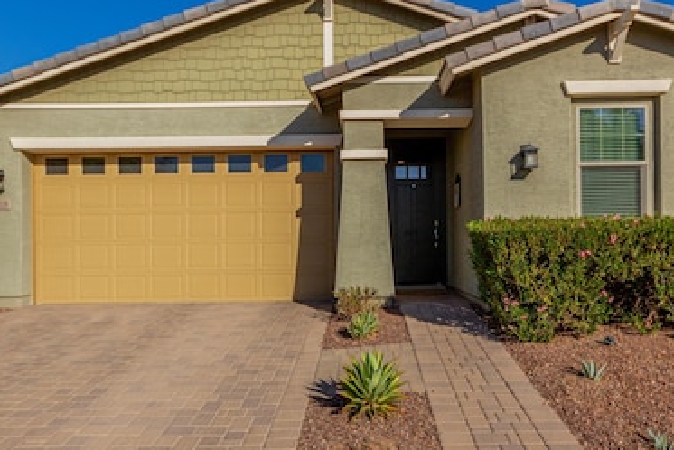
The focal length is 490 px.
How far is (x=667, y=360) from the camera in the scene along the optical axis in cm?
464

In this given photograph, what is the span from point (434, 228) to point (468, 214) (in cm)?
212

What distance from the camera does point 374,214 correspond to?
7811 mm

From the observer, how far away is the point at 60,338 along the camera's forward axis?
6.93m

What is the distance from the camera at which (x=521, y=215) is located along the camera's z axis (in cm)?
678

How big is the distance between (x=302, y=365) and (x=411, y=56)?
5.11m

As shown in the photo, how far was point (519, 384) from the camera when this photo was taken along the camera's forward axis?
449 centimetres

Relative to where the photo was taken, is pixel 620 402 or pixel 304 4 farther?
pixel 304 4

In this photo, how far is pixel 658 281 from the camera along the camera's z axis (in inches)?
209

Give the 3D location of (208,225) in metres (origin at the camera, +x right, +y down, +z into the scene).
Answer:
(-2.41, 0.01, 9.35)

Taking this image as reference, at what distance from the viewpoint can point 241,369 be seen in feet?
17.7

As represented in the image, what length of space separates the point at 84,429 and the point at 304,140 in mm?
6164

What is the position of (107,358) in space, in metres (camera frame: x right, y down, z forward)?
(-2.76, 1.63, 5.96)

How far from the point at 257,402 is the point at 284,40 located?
726 cm

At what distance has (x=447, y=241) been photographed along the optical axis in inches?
381

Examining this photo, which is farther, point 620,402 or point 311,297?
point 311,297

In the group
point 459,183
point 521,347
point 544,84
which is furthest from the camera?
point 459,183

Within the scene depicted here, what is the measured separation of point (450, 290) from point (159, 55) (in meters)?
7.17

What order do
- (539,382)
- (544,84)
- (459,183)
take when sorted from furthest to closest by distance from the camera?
(459,183)
(544,84)
(539,382)

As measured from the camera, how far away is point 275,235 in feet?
30.4

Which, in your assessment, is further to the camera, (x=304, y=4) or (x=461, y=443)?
(x=304, y=4)

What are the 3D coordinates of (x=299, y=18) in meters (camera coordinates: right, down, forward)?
(-0.71, -3.99, 9.62)

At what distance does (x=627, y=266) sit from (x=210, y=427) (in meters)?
4.67
